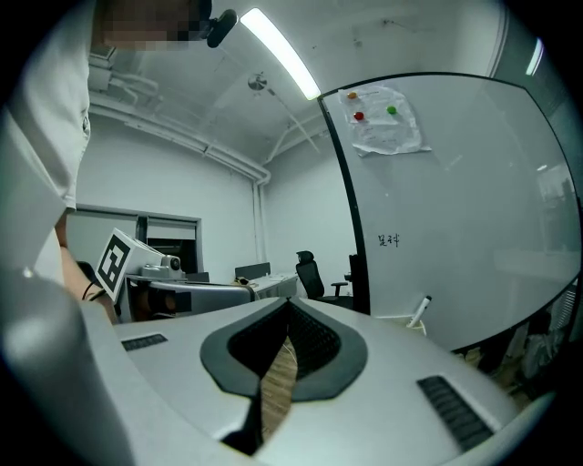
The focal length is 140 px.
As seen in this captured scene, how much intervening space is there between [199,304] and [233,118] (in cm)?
291.2

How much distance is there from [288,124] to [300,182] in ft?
4.00

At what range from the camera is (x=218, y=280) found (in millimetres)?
1852

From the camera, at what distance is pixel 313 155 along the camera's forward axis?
2500 millimetres

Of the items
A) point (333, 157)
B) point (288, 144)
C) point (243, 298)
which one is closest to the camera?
point (243, 298)

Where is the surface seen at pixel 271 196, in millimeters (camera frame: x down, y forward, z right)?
(-763, 2915, -455)

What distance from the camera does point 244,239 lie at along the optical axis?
8.057 feet

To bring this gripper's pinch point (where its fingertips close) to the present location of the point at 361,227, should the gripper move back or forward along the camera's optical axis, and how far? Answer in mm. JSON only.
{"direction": "forward", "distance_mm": 212}

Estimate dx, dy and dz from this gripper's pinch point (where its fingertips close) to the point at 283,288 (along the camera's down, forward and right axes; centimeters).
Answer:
(104.1, 242.6, -15.1)

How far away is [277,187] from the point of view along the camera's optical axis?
2.85m

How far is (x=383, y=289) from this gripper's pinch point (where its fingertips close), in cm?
30.1

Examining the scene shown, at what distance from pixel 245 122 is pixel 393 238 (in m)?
2.92

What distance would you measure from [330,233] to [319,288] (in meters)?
0.91

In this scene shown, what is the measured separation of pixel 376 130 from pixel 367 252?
338 mm

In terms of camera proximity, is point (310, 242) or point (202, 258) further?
point (310, 242)

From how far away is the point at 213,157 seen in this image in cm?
187.9

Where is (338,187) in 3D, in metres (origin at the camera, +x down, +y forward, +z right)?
(-0.741, 2.228, 0.792)

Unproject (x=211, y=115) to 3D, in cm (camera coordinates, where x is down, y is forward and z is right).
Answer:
(-195.5, 170.5, -134.6)

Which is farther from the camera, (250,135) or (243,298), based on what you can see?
(250,135)

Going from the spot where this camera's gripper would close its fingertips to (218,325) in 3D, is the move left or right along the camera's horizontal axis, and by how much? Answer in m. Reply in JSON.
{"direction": "left", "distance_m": 0.030}

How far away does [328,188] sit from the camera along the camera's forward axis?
231.7cm

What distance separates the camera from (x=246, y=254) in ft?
7.95

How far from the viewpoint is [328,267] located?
7.316 feet

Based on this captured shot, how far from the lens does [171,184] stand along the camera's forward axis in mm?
1524

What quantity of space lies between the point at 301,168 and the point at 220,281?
8.169 feet

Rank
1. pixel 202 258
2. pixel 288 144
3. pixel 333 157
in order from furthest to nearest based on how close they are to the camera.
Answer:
pixel 288 144 → pixel 333 157 → pixel 202 258

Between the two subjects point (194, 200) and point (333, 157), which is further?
point (333, 157)
